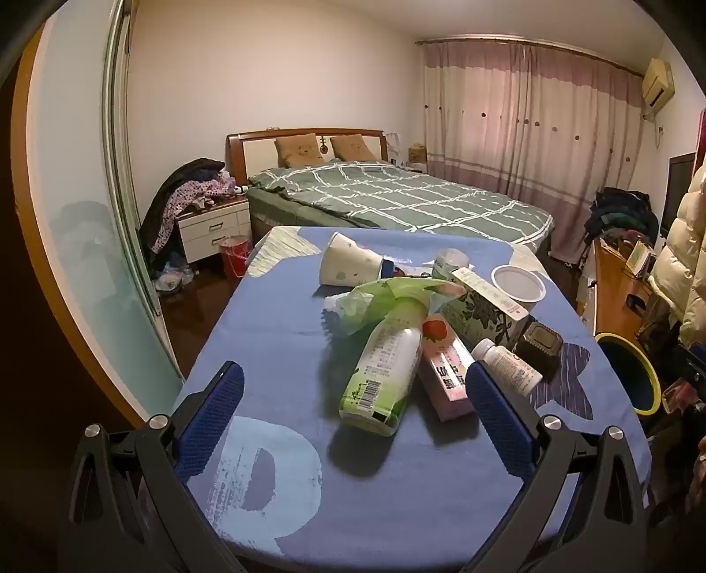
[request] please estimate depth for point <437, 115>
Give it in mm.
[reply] 2962 mm
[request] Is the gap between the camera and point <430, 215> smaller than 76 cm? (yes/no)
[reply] no
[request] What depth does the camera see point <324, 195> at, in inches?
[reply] 66.6 in
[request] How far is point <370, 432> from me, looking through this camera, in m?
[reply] 0.233 m
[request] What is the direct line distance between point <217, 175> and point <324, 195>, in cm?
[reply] 92.0 cm
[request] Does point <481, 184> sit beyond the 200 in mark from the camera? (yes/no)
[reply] no
